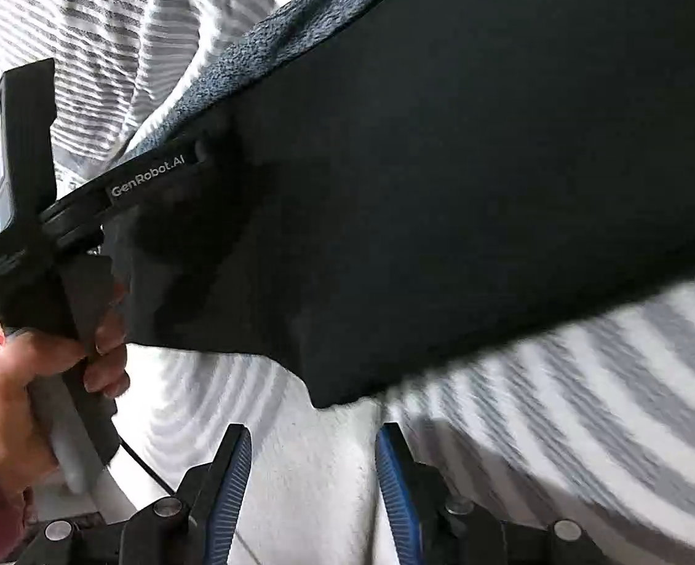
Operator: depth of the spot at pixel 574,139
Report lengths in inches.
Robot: 3.4 inches
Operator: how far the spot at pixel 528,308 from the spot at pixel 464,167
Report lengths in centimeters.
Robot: 4.7 centimeters
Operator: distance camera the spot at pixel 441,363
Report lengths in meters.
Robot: 0.116 meters
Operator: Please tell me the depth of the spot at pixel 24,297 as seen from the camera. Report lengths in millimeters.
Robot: 125 millimeters
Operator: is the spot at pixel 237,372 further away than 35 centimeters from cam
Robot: No
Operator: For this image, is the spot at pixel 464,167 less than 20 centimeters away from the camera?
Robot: Yes
